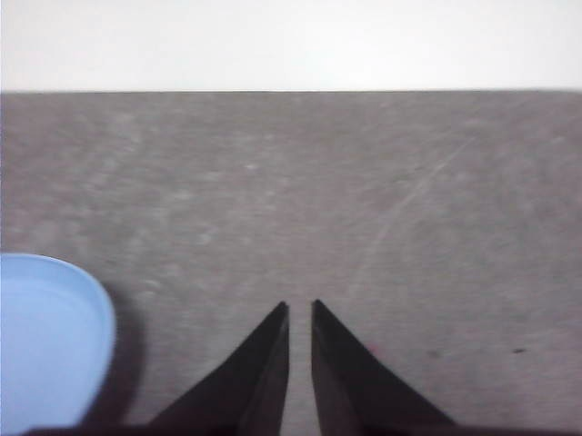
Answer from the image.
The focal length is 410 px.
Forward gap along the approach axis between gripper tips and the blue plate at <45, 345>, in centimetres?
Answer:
10.2 centimetres
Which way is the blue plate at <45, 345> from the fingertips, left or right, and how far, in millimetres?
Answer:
155 millimetres to the left
